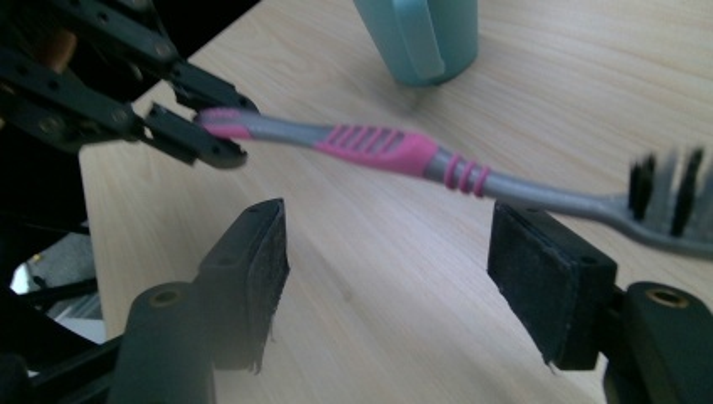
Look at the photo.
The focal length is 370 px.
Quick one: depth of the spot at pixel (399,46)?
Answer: About 0.242 m.
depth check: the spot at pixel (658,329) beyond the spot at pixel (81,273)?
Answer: No
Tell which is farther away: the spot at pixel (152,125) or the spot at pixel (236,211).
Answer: The spot at pixel (236,211), it's more distant.
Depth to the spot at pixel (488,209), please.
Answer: Somewhere near 0.200 m.
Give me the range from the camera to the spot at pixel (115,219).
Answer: Somewhere near 0.332 m.
